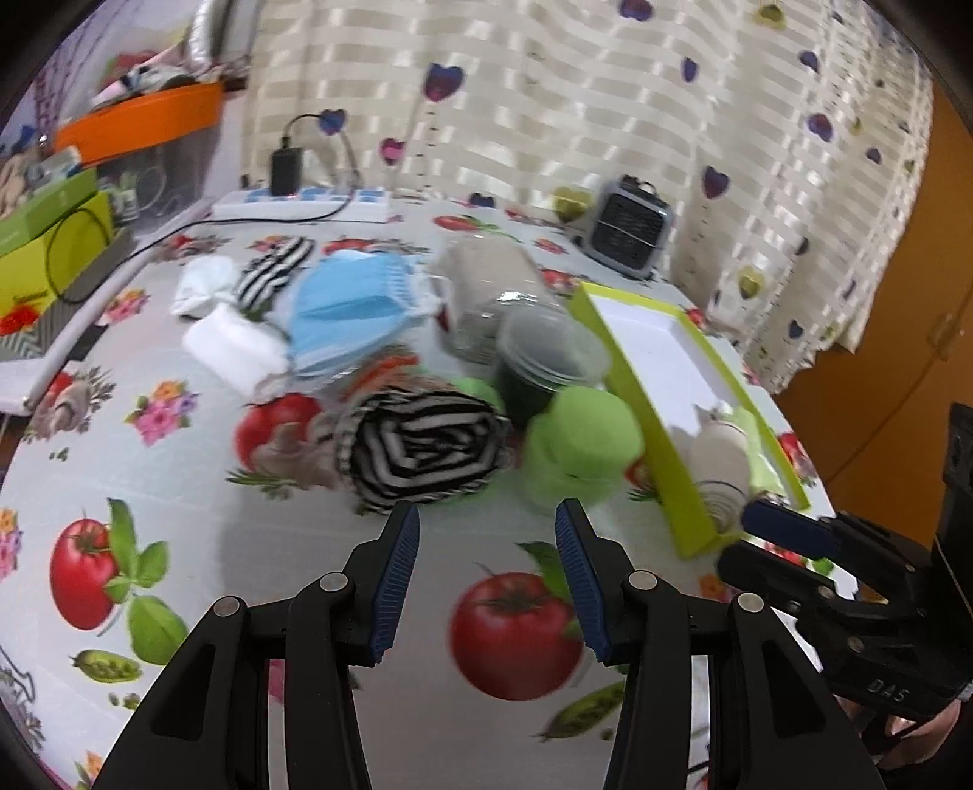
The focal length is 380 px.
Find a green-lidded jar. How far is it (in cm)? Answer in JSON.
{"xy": [578, 450], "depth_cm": 16.6}
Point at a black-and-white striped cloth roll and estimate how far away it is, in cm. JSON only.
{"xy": [426, 450], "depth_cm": 18.0}
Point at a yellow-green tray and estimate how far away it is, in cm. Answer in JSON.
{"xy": [651, 347], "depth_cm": 37.1}
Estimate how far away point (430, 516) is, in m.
0.188
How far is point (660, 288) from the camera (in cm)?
53.5
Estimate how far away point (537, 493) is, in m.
0.194
